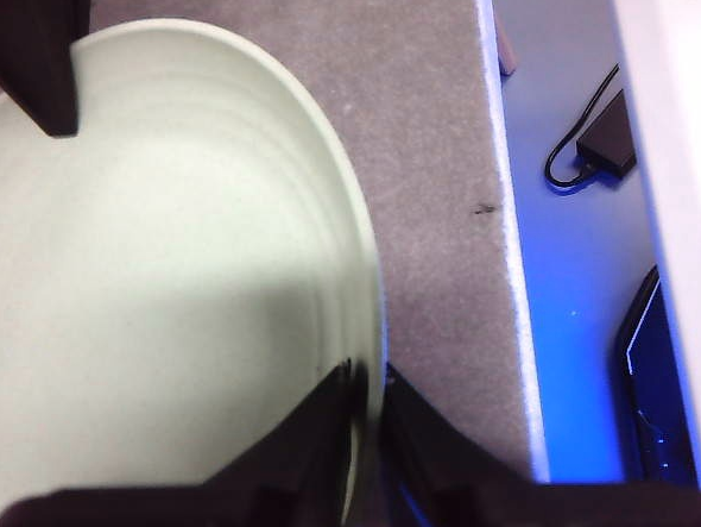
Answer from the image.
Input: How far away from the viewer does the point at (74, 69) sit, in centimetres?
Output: Roughly 19.9 cm from the viewpoint.
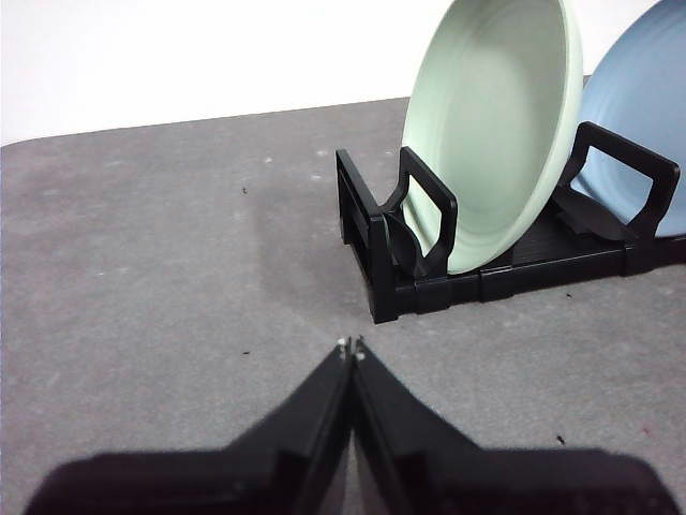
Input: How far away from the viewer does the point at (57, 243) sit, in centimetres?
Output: Roughly 43.2 cm from the viewpoint.
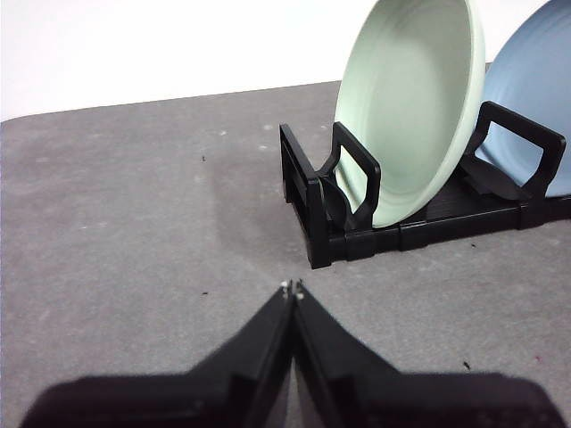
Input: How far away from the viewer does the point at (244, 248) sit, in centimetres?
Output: Roughly 34.9 cm from the viewpoint.
